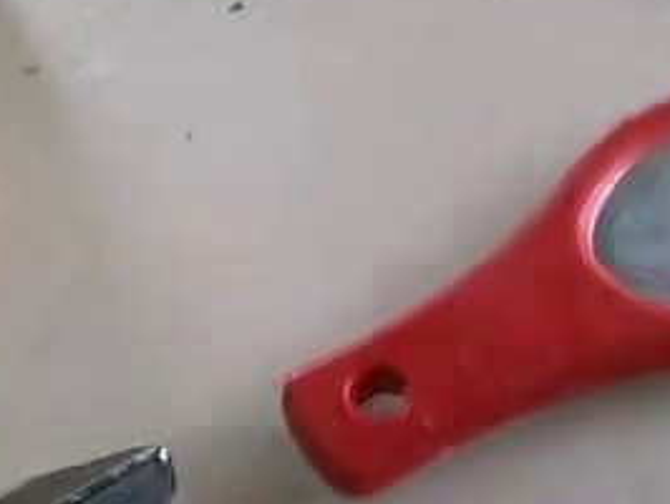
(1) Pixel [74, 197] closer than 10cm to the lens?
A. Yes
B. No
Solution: B
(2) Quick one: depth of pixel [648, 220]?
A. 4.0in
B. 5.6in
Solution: B
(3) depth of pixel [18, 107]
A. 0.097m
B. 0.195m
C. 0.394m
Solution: B
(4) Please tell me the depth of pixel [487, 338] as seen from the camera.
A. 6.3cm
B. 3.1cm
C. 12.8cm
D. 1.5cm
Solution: C
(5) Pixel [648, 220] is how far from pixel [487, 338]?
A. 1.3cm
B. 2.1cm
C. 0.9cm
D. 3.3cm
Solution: D
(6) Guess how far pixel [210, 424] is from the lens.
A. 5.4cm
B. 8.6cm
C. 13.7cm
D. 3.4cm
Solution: C
